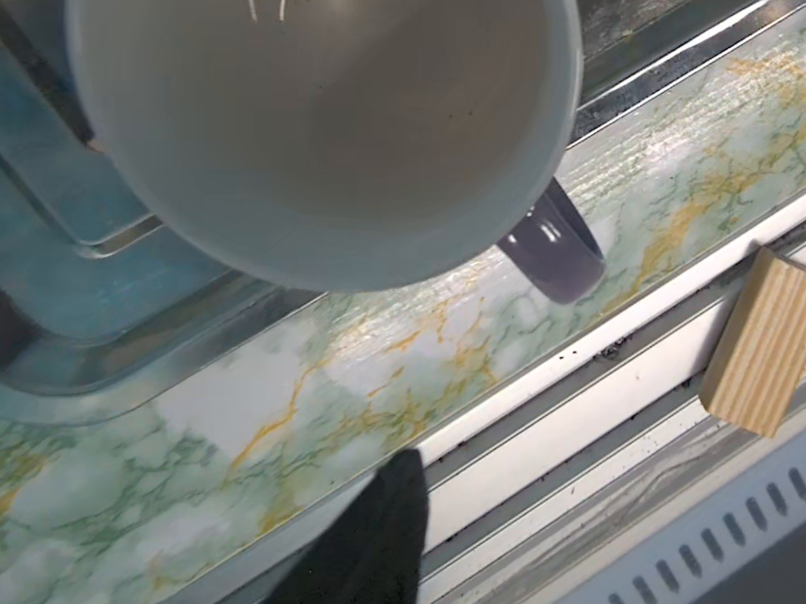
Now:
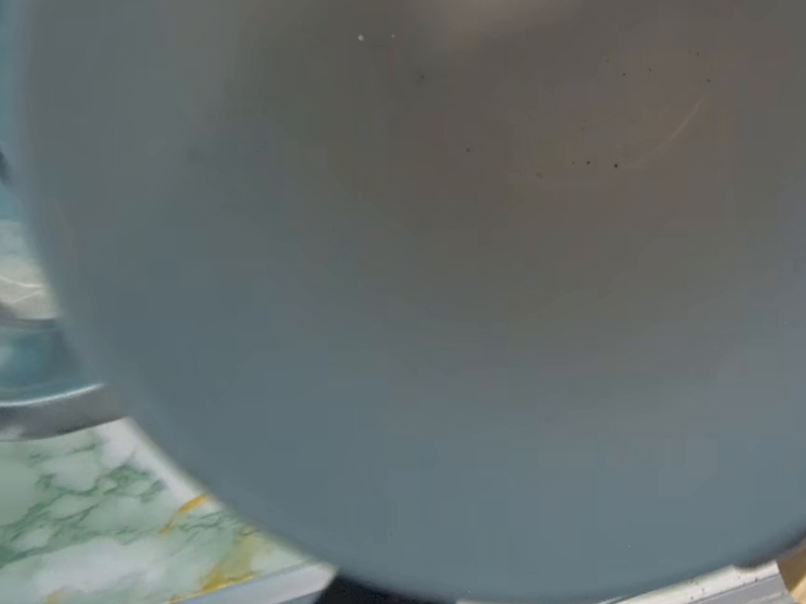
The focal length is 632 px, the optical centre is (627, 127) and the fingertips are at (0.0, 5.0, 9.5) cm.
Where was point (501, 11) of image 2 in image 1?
[365, 27]
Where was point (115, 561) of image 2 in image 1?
[192, 522]
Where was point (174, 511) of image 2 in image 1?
[228, 468]
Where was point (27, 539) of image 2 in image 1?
[125, 518]
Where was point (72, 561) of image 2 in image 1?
[161, 529]
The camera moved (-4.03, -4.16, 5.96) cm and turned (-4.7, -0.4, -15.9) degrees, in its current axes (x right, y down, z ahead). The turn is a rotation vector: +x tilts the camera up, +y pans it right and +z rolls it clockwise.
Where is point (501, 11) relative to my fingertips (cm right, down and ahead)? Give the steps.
Same point in image 1: (365, 27)
Lens distortion: small
Without the rotation = (365, 27) rotated by (4.7, 0.4, 15.9) degrees = (410, -95)
Shift in y = -95 - 11 = -106 px
Pixels from centre = -95 - 127 = -222 px
Depth = (focal length * move down - pixels from centre * move ahead) / shift = (632 * (-4.16) - (-222) * 5.96) / (-106) = (-2629.12 - (-1323.12)) / (-106) = -1306 / (-106) = 12.3 cm
Right of the camera ≈ -2.5 cm
Down from the camera ≈ -2.1 cm
From the fingertips = (right, down, depth) - fingertips = (-2.5, -2.1, 12.3) - (0.0, 5.0, 9.5) = (-2.5, -7.1, 2.8) cm
Would the fingertips close on that exact spot? no
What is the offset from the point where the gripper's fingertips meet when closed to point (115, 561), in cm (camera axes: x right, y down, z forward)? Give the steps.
Same point in image 1: (192, 522)
Lens distortion: small
Without the rotation = (192, 522) rotated by (4.7, 0.4, 15.9) degrees = (134, 327)
Shift in y = 327 - 561 = -234 px
Pixels from centre = 327 - 127 = 200 px
Depth = (focal length * move down - pixels from centre * move ahead) / shift = (632 * (-4.16) - 200 * 5.96) / (-234) = (-2629.12 - 1192) / (-234) = -3821.12 / (-234) = 16.3 cm
Right of the camera ≈ -13.3 cm
Down from the camera ≈ 10.5 cm
From the fingertips = (right, down, depth) - fingertips = (-13.3, 10.5, 16.3) - (0.0, 5.0, 9.5) = (-13.3, 5.5, 6.8) cm
Would the fingertips close on that exact spot? no
